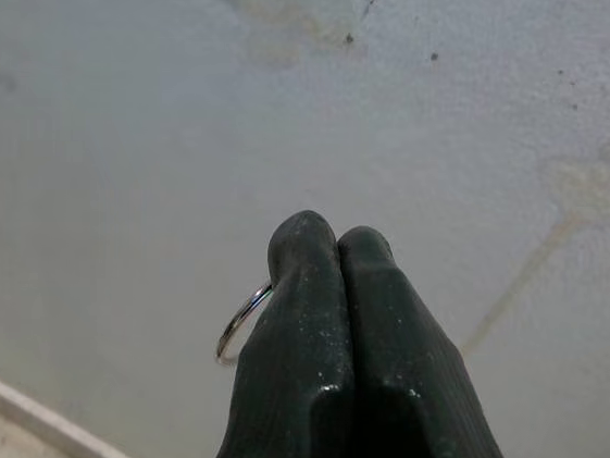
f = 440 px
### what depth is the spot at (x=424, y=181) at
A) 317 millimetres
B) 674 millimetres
A) 317 millimetres

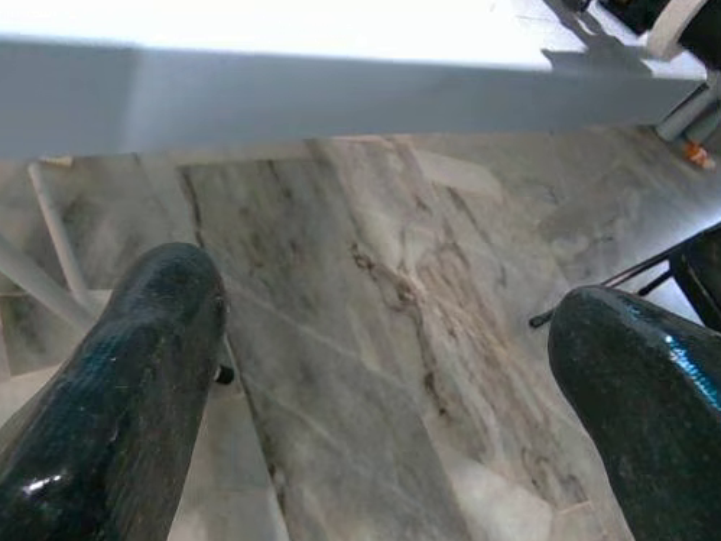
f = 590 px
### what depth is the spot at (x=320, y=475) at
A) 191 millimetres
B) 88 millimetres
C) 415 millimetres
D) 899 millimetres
D) 899 millimetres

